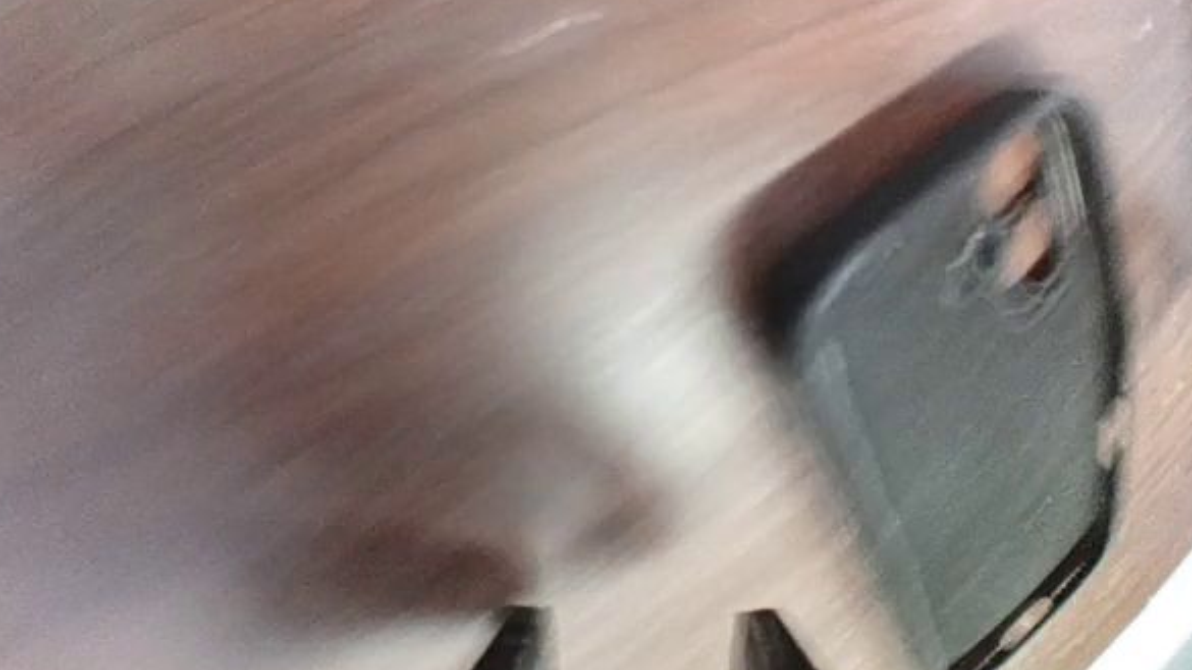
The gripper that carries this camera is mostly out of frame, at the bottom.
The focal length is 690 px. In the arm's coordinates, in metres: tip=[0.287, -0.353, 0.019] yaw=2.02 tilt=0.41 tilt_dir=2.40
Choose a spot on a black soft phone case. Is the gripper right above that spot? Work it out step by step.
Black soft phone case: pixel (956, 387)
Where the gripper would land: (615, 589)
Error right in the image: about 0.069 m
Error up in the image: about 0.025 m
Image right, in the arm's axes = (cos(yaw), sin(yaw)) = (cos(2.02), sin(2.02)) = (-0.434, 0.901)
Image up, in the arm's axes = (-sin(yaw), cos(yaw)) = (-0.901, -0.434)
Move = error right * image right + error up * image up = 0.069 * (-0.434, 0.901) + 0.025 * (-0.901, -0.434) = (-0.052, 0.051) m
Goal = tip + move = (0.287, -0.353) + (-0.052, 0.051) = (0.235, -0.302) m
Distance to move = sqrt((-0.052)^2 + 0.051^2) = 0.073 m
Lined up (within 0.02 m)? 0.073 >= 0.02, so no
